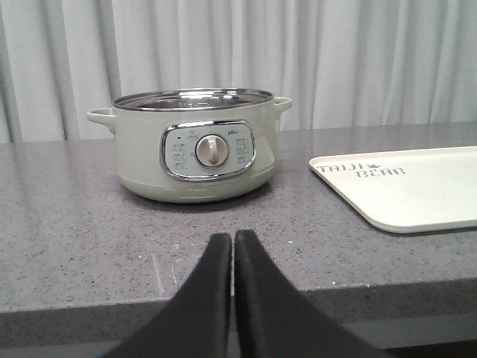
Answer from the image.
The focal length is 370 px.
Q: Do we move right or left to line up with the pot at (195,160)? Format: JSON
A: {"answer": "left"}
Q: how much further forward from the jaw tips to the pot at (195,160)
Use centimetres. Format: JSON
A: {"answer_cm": 32}
